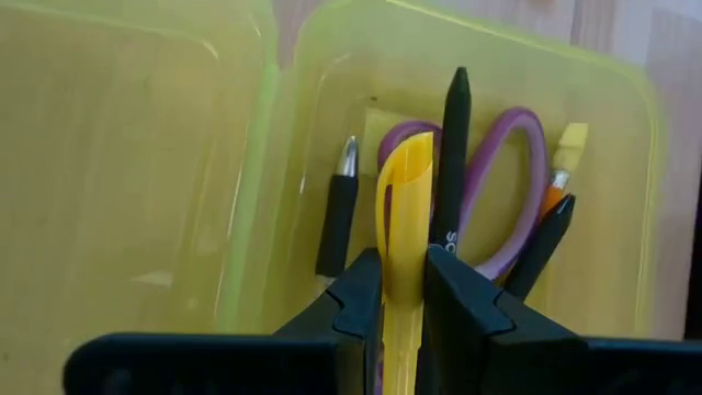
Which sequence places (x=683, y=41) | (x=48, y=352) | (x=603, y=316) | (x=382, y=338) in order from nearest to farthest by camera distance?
1. (x=382, y=338)
2. (x=48, y=352)
3. (x=603, y=316)
4. (x=683, y=41)

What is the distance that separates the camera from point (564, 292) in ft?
0.542

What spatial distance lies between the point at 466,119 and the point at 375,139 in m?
0.037

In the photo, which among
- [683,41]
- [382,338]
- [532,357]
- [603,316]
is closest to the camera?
[532,357]

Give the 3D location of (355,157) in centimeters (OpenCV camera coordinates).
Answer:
(0.1, -1.7, 14.0)

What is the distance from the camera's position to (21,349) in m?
0.118

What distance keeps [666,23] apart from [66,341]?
1.029ft

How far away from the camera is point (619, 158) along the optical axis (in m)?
0.180

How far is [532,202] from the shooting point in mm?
154

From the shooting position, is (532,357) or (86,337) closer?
(532,357)

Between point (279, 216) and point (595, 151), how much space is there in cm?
15.7

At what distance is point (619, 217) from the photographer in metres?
0.177

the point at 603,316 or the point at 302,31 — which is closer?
the point at 302,31

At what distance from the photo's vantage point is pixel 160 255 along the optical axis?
0.424 ft

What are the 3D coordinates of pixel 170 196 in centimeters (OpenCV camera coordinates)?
(-6.8, -0.2, 13.1)

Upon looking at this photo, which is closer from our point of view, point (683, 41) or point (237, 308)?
point (237, 308)

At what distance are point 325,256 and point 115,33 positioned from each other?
113 millimetres

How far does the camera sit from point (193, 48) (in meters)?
0.135

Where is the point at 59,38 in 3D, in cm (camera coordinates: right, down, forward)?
(-10.5, -5.8, 12.6)

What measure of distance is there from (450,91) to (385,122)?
2.8 cm

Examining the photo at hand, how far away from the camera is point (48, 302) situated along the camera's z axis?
0.396ft

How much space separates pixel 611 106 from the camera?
180mm

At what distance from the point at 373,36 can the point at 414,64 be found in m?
0.021
